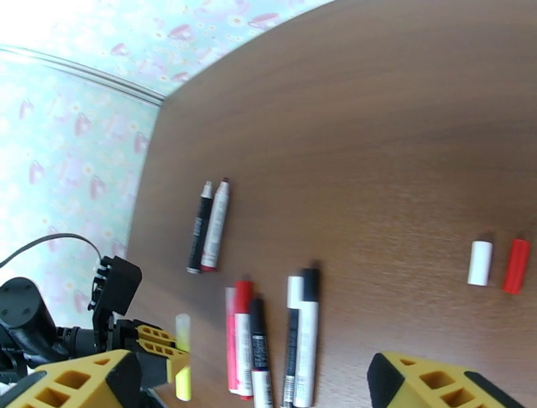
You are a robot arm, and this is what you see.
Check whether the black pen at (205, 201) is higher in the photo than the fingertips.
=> yes
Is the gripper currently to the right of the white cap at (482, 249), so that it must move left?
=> no
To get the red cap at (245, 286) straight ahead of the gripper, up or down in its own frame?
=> down
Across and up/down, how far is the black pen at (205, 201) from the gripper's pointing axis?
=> left: 0.085 m / down: 0.075 m
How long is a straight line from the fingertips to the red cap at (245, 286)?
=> 0.234 m
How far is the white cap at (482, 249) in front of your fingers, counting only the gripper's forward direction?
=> 0.070 m
